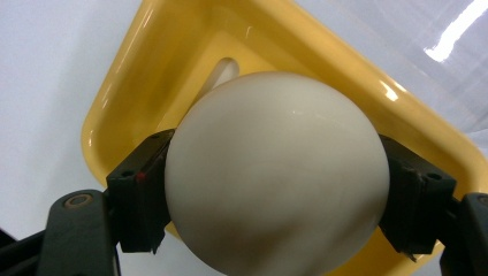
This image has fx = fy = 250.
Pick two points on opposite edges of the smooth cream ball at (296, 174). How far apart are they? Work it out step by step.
Real size: about 6.9 cm
Endpoints: (166, 174), (388, 174)
Size in the image = 388 - 166 = 222 px
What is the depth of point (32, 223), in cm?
16.1
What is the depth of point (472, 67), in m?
0.100
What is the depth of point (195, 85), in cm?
11.4
